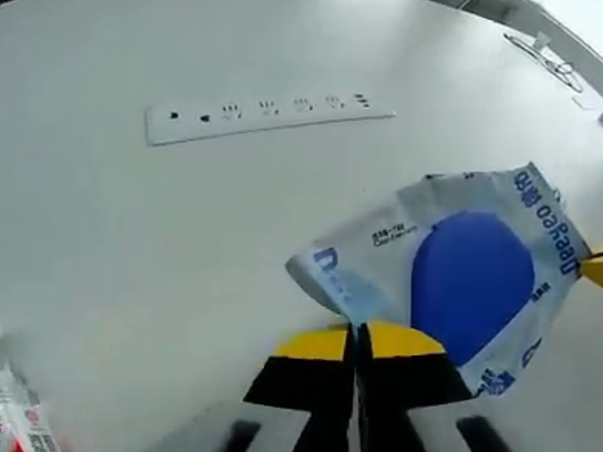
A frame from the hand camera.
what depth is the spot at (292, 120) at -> Depth: 33.3 cm.
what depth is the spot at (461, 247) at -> Depth: 14.2 cm.
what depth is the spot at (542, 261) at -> Depth: 17.5 cm.
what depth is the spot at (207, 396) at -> Depth: 18.0 cm.
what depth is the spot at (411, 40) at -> Depth: 56.0 cm.
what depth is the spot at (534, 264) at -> Depth: 17.3 cm.
